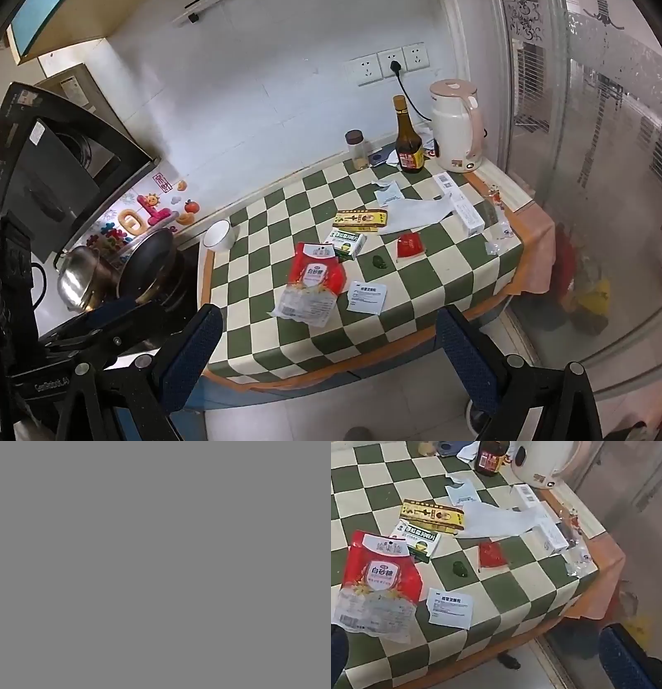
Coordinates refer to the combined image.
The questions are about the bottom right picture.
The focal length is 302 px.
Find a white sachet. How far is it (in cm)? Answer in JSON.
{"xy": [451, 608], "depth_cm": 53.7}
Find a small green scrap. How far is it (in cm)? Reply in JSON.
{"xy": [460, 568], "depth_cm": 59.3}
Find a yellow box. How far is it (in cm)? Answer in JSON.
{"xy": [432, 514], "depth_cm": 65.6}
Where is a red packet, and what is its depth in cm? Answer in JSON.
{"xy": [492, 555], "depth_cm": 63.5}
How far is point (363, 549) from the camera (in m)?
0.551
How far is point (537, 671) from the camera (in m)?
1.283
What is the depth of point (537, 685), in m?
1.238
